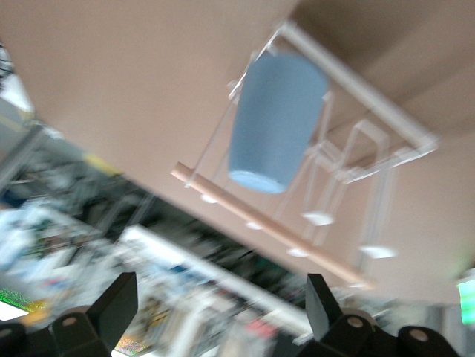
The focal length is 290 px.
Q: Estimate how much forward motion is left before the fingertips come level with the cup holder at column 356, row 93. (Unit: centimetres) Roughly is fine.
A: 17 centimetres
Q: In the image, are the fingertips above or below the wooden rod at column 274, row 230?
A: Below
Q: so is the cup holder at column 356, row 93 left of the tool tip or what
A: No
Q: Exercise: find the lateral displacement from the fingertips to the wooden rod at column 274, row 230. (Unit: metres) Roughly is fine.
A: Right by 0.05 metres
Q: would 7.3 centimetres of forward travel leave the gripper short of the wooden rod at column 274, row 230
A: Yes
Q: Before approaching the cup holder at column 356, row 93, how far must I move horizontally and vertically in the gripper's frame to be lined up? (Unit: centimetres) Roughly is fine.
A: Right by 14 centimetres; up by 15 centimetres
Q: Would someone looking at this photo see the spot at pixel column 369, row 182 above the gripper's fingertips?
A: Yes
